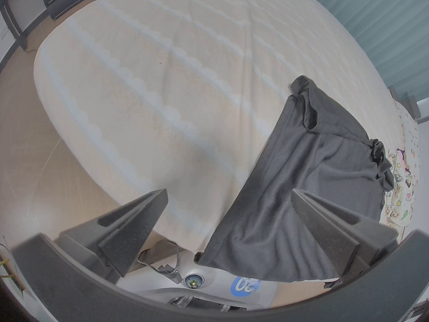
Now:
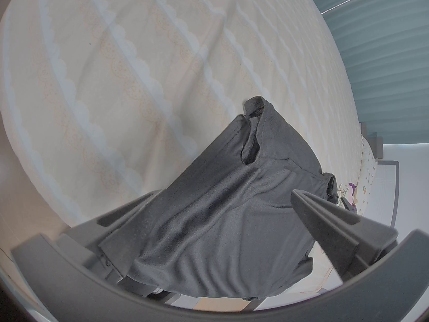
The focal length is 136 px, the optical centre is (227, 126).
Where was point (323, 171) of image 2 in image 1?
[369, 137]
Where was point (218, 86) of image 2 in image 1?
[267, 77]
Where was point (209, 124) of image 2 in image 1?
[272, 106]
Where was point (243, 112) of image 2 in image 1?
[292, 93]
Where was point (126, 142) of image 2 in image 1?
[216, 130]
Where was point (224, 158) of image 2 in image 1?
[291, 131]
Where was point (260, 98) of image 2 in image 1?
[302, 77]
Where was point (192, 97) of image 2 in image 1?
[253, 88]
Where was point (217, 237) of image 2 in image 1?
hidden
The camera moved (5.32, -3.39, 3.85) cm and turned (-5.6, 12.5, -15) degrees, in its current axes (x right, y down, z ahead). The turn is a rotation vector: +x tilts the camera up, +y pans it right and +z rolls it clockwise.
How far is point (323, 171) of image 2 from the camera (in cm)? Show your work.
Same point in image 1: (369, 137)
Lens distortion: too large to triangulate
Depth by eye: about 35.7 cm
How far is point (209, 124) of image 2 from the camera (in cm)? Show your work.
Same point in image 1: (272, 106)
Lens distortion: small
With the camera's turn undone = (272, 106) rotated by (5.6, -12.5, 15) degrees = (247, 102)
Disparity in x = 247 - 209 = 38 px
Pixels from centre = 247 - 227 = 20 px
Depth = (focal length * move right - pixels from centre * move ahead) / disparity = (136 * 5.32 - 20 * 3.85) / 38 = (723.52 - 77) / 38 = 646.52 / 38 = 17.0 cm
